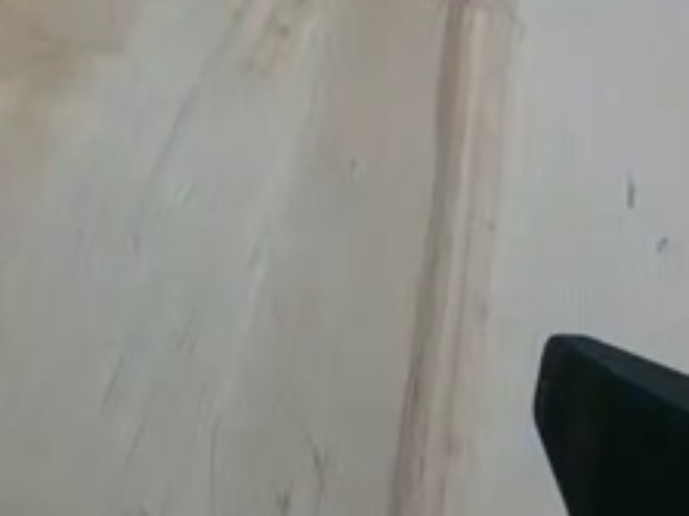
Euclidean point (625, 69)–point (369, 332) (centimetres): 10.1
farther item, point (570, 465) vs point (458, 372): point (458, 372)
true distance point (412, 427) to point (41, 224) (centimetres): 8.0
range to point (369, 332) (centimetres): 19.8
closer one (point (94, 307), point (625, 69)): point (94, 307)
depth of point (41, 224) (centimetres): 19.1
